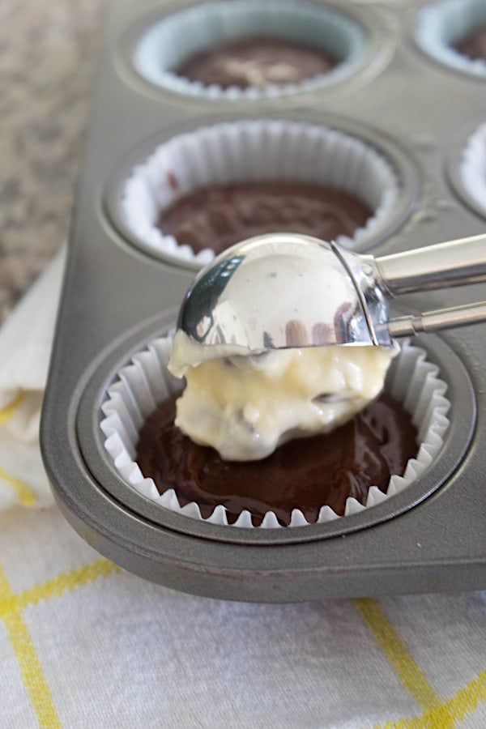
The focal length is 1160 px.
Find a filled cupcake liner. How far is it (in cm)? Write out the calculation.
Position in the image: (161, 384)
Endpoints: (103, 428), (448, 425)
Span in the image = √((448 − 103)² + (428 − 425)²) = 345 px
Actual span ≈ 6.6 cm
Depth = focal length × actual span ÷ span in the image = 1160 × 6.6 ÷ 345 = 22.2 cm
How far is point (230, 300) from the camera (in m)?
0.194
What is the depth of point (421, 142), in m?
0.285
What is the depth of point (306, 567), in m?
0.187
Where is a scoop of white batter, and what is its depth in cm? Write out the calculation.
Position in the image: (272, 393)
Endpoints: (176, 406), (384, 378)
Span in the image = √((384 − 176)² + (406 − 378)²) = 210 px
Actual span ≈ 3.7 cm
Depth = focal length × actual span ÷ span in the image = 1160 × 3.7 ÷ 210 = 20.4 cm
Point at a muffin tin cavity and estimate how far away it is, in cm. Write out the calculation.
Position in the image: (258, 165)
Endpoints: (112, 189), (407, 168)
Span in the image = √((407 − 112)² + (189 − 168)²) = 296 px
Actual span ≈ 7.5 cm
Depth = focal length × actual span ÷ span in the image = 1160 × 7.5 ÷ 296 = 29.4 cm
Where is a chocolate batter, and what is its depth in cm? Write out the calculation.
Position in the image: (284, 467)
Endpoints: (143, 475), (415, 453)
Span in the image = √((415 − 143)² + (475 − 453)²) = 273 px
Actual span ≈ 5.0 cm
Depth = focal length × actual span ÷ span in the image = 1160 × 5.0 ÷ 273 = 21.2 cm
